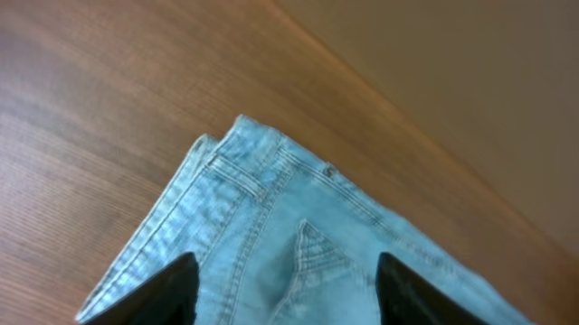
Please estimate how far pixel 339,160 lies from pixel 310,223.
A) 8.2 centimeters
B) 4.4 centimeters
A
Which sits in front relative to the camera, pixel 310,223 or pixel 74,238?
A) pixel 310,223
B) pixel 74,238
B
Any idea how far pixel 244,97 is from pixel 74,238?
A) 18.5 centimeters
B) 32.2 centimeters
A
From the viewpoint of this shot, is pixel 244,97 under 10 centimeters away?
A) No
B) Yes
A
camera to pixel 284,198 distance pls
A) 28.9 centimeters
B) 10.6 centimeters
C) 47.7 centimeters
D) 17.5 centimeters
A
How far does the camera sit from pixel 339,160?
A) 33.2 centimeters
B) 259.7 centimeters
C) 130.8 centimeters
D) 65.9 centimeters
A
